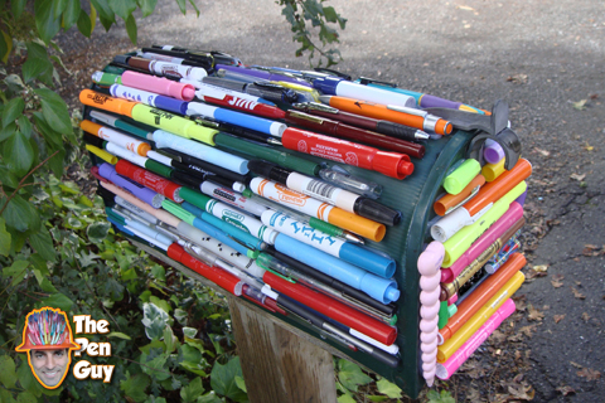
**Question:** Range to the blue marker near [330, 244], in cm? Just the number.
**Answer:** 56.9

**Question:** Range to the yellow highlighter near [479, 317], in cm? Just the number.
**Answer:** 60.1

**Question:** Range to the red marker near [333, 309], in cm? Just the number.
**Answer:** 58.9

**Question:** Range to pixel [165, 117], in cm? Just the number.
**Answer:** 67.9

**Question:** Range to the sharpie marker near [327, 193], in cm? Just the number.
**Answer:** 56.7

